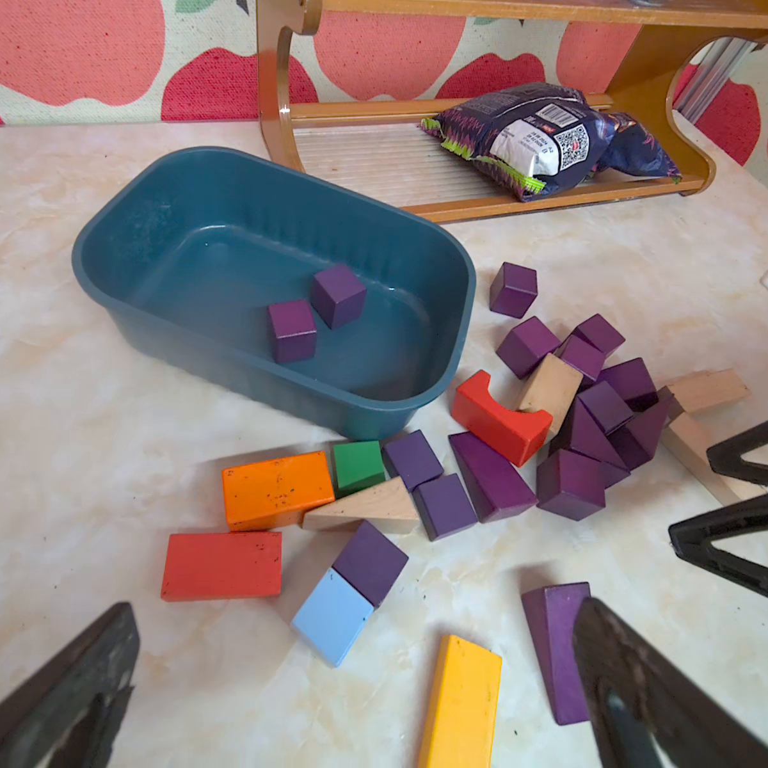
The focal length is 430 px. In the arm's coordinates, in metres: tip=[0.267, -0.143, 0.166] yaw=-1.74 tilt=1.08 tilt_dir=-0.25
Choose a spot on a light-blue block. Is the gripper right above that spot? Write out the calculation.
Light-blue block: pixel (334, 614)
Spot straight below the gripper: (306, 660)
Gap right in the picture ≈ 0.010 m
Gap up in the picture ≈ 0.017 m
Picture right, in the arm's axes = (cos(yaw), sin(yaw)) = (cos(-1.74), sin(-1.74)) = (-0.168, -0.986)
Picture up, in the arm's axes = (-sin(yaw), cos(yaw)) = (0.986, -0.168)
Move = gap right × picture right + gap up × picture up = 0.010 × (-0.168, -0.986) + 0.017 × (0.986, -0.168) = (0.015, -0.013) m
Target = tip + move = (0.267, -0.143) + (0.015, -0.013) = (0.282, -0.156) m
Length of the move = √(0.015² + (-0.013)²) = 0.01985 m
Lined up (within 0.02 m)? 0.01985 < 0.02, so yes
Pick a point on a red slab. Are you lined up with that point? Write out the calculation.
Red slab: pixel (219, 566)
Spot straight below the gripper: (306, 660)
Gap right in the picture ≈ -0.049 m
Gap up in the picture ≈ 0.038 m
Picture right, in the arm's axes = (cos(yaw), sin(yaw)) = (cos(-1.74), sin(-1.74)) = (-0.168, -0.986)
Picture up, in the arm's axes = (-sin(yaw), cos(yaw)) = (0.986, -0.168)
Move = gap right × picture right + gap up × picture up = -0.049 × (-0.168, -0.986) + 0.038 × (0.986, -0.168) = (0.046, 0.042) m
Target = tip + move = (0.267, -0.143) + (0.046, 0.042) = (0.313, -0.101) m
Length of the move = √(0.046² + 0.042²) = 0.062 m
Lined up (within 0.02 m)? 0.062 ≥ 0.02, so no
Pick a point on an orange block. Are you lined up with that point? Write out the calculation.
Orange block: pixel (274, 489)
Spot straight below the gripper: (306, 660)
Gap right in the picture ≈ -0.024 m
Gap up in the picture ≈ 0.073 m
Picture right, in the arm's axes = (cos(yaw), sin(yaw)) = (cos(-1.74), sin(-1.74)) = (-0.168, -0.986)
Picture up, in the arm's axes = (-sin(yaw), cos(yaw)) = (0.986, -0.168)
Move = gap right × picture right + gap up × picture up = -0.024 × (-0.168, -0.986) + 0.073 × (0.986, -0.168) = (0.076, 0.011) m
Target = tip + move = (0.267, -0.143) + (0.076, 0.011) = (0.343, -0.132) m
Length of the move = √(0.076² + 0.011²) = 0.077 m
Lined up (within 0.02 m)? 0.077 ≥ 0.02, so no
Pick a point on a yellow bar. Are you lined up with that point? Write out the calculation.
Yellow bar: pixel (470, 710)
Spot straight below the gripper: (306, 660)
Gap right in the picture ≈ 0.080 m
Gap up in the picture ≈ -0.019 m
Picture right, in the arm's axes = (cos(yaw), sin(yaw)) = (cos(-1.74), sin(-1.74)) = (-0.168, -0.986)
Picture up, in the arm's axes = (-sin(yaw), cos(yaw)) = (0.986, -0.168)
Move = gap right × picture right + gap up × picture up = 0.080 × (-0.168, -0.986) + (-0.019) × (0.986, -0.168) = (-0.032, -0.076) m
Target = tip + move = (0.267, -0.143) + (-0.032, -0.076) = (0.235, -0.219) m
Length of the move = √((-0.032)² + (-0.076)²) = 0.082 m
Lined up (within 0.02 m)? 0.082 ≥ 0.02, so no
